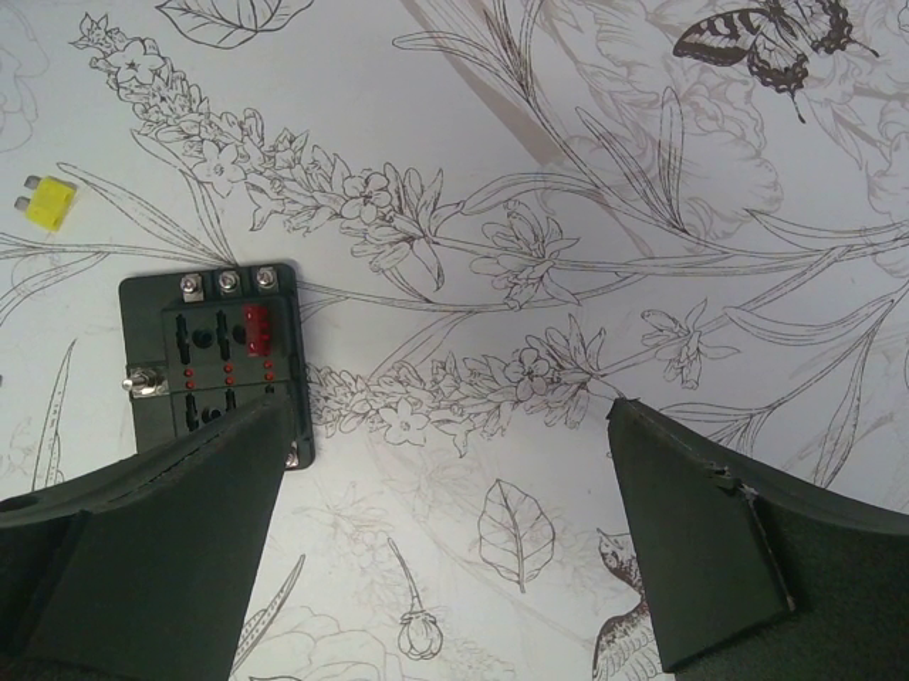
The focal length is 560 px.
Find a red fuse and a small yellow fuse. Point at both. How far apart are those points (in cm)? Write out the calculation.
Red fuse: pixel (253, 312), depth ≈ 20.6 cm
Small yellow fuse: pixel (46, 209), depth ≈ 22.4 cm
Gap across the image ≈ 10.1 cm
Depth gap = 22.4 - 20.6 = 1.8 cm
Total distance = sqrt(gap across the image^2 + depth gap^2) = sqrt(10.1^2 + 1.8^2) = 10.3 cm
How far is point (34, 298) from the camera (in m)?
0.227
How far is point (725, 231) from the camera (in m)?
0.243
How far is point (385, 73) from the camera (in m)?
0.233
